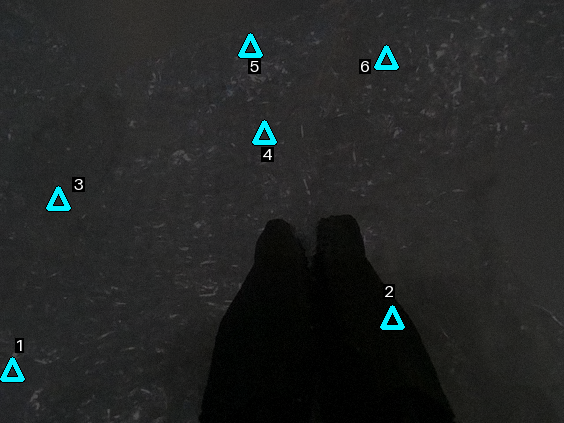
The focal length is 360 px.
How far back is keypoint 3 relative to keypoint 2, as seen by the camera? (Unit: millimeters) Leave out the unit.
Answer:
75
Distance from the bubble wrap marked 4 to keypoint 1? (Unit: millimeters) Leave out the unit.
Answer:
106
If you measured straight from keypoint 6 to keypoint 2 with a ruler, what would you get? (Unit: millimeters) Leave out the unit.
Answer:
84
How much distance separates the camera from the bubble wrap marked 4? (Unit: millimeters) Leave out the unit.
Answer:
119
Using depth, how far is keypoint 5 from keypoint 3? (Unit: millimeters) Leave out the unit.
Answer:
94
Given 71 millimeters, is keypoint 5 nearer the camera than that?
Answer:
No
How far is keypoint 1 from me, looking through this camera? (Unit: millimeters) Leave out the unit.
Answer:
107
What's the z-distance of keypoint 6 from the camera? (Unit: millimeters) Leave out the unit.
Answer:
112
